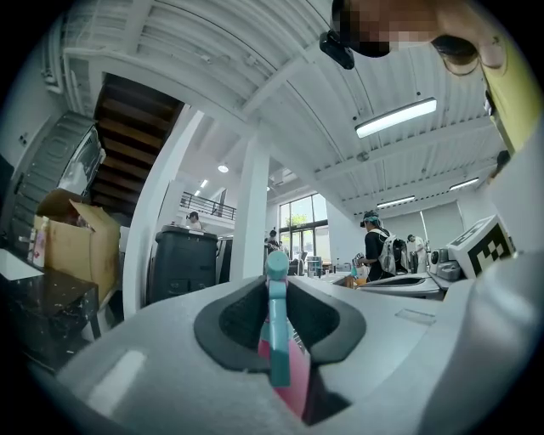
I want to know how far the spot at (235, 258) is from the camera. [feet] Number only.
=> 3.5
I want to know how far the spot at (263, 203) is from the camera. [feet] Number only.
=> 4.1
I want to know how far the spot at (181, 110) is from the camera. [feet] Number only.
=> 3.7
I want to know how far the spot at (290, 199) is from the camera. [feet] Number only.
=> 21.6
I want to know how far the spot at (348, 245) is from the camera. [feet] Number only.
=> 15.3
